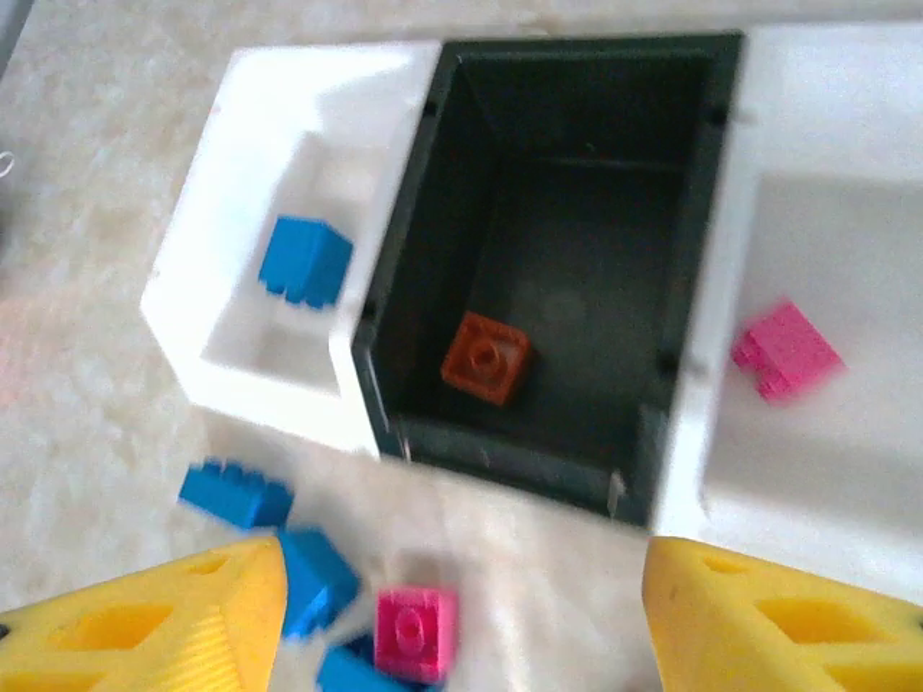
Query: If the black bin located at (553, 208) were laid flat and centered on top of the blue brick located at (225, 490), would it overhang the edges?
Result: Yes
Query: Suppose the picture is rotated 270 degrees clockwise. Is the blue brick located at (225, 490) then in the bottom or top half?
Result: Bottom
Query: If the photo were rotated 180 degrees, would the blue brick located at (225, 490) be to the left or right of the pink lego brick located at (414, 619)?
Result: Right
Query: Photographed from the same distance, which would take up fewer pixels in the image, the black bin located at (553, 208) or the blue brick located at (225, 490)?
Result: The blue brick
